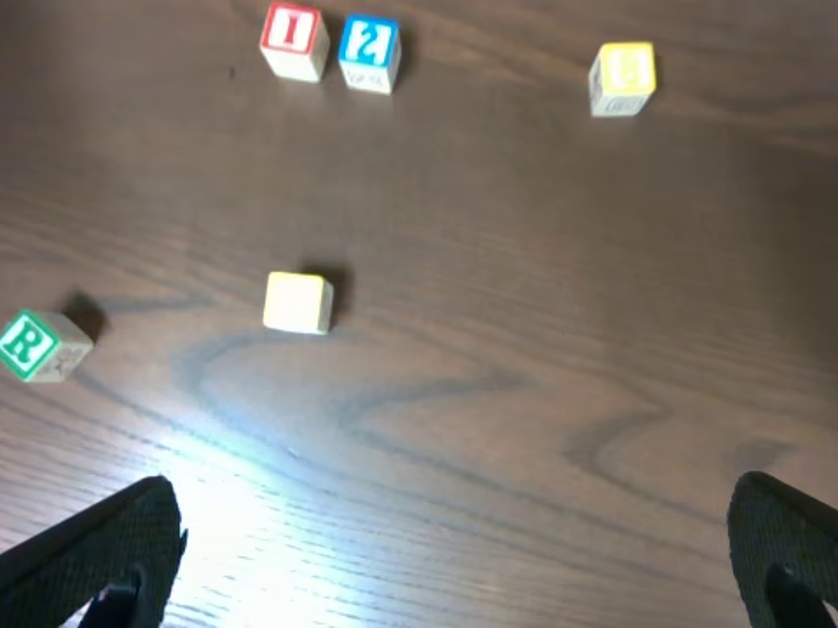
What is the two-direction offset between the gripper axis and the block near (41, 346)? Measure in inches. Left 8.8 in, down 2.9 in
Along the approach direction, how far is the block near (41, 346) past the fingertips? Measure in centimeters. 19.8 cm
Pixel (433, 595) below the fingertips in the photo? Yes
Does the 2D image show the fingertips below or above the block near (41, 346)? Below
